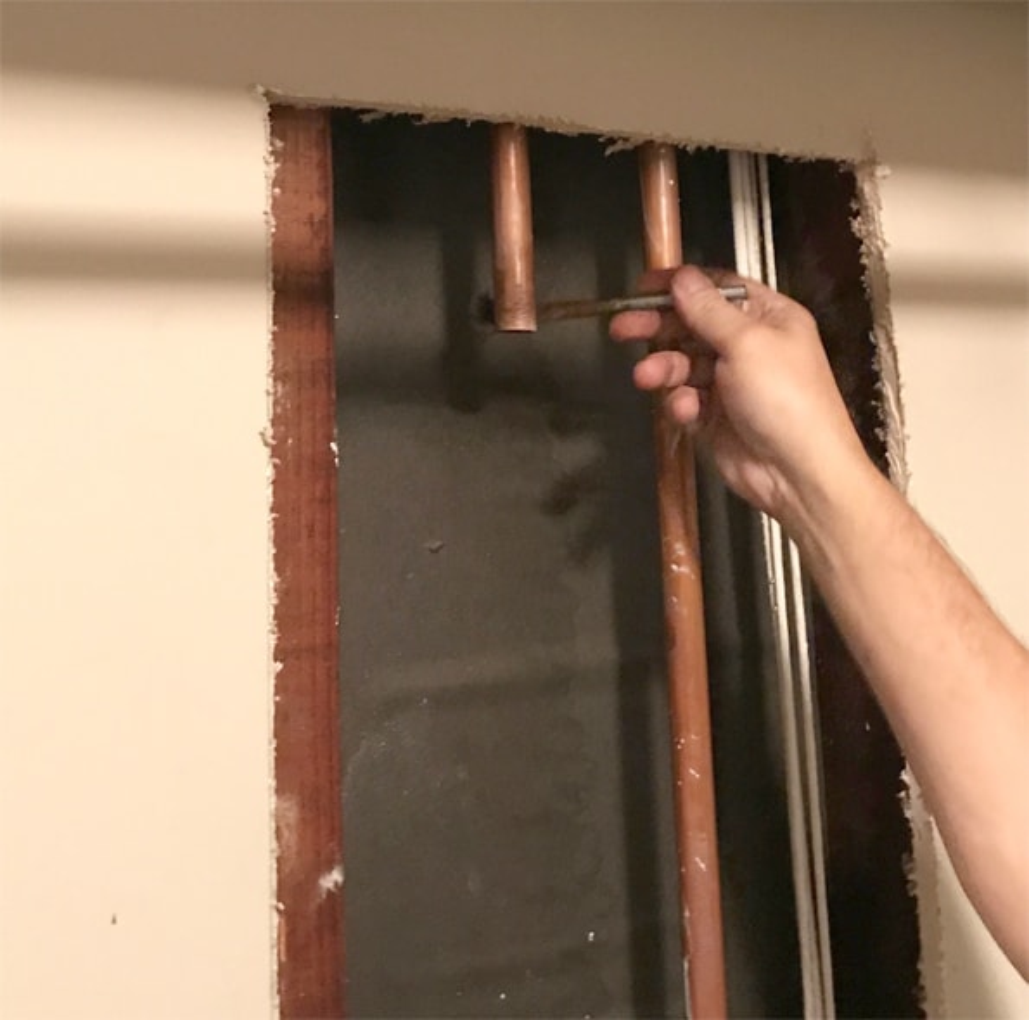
> The vertical copper pipe at (512,232) is how far from the camera?
(A) 760 mm
(B) 1177 mm
(C) 492 mm
B
> The surface at (485,414) vs the surface at (85,476): is the first one farther from the camera?
(A) Yes
(B) No
A
> Range to the surface at (659,334)?
(A) 1168 mm
(B) 1732 mm
(C) 2569 mm
(D) 3810 mm
A
